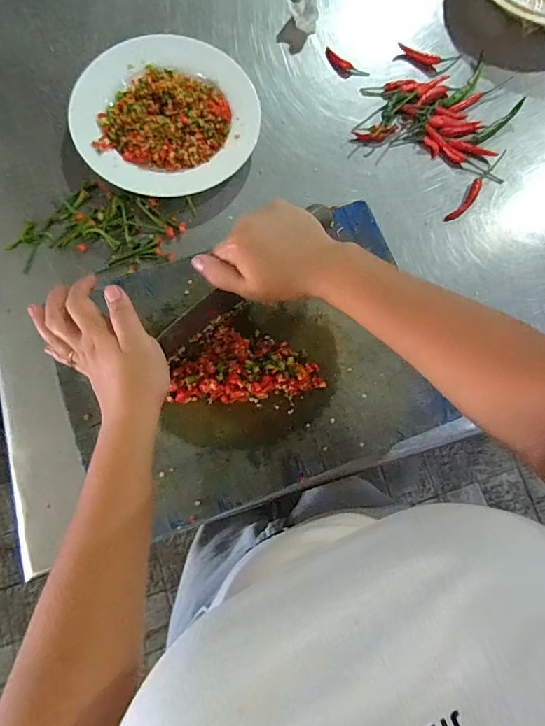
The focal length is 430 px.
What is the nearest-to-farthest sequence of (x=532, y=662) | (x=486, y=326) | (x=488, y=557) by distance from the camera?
(x=532, y=662), (x=488, y=557), (x=486, y=326)

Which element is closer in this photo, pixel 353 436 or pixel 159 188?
pixel 353 436

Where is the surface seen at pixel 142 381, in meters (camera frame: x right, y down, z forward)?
(-0.096, 0.012, 0.322)

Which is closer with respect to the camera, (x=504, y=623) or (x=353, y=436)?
(x=504, y=623)

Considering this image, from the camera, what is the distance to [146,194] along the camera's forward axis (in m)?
0.444

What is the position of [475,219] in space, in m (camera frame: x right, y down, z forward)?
(0.228, -0.162, 0.459)

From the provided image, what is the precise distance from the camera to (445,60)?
49.1 centimetres

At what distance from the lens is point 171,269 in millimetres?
428

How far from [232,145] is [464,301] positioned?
31.3 centimetres

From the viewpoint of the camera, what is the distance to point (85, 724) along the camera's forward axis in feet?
0.811

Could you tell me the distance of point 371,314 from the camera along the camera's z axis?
32.0 cm

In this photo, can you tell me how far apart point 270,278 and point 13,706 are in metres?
0.298

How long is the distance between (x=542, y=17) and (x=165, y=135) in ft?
1.545

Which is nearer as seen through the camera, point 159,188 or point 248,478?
point 248,478

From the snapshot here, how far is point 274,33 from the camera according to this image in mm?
499

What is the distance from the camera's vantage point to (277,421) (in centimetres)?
40.5

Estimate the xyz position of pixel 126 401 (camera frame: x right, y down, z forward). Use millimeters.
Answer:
(-106, 26, 317)

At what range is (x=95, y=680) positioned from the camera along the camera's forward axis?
0.851ft

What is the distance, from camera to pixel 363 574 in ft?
0.643

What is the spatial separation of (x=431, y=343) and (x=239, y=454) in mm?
199

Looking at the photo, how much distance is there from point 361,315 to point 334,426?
0.127m

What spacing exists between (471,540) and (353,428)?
0.209m

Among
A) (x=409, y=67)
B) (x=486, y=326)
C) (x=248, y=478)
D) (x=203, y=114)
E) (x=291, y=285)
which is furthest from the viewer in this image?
(x=409, y=67)
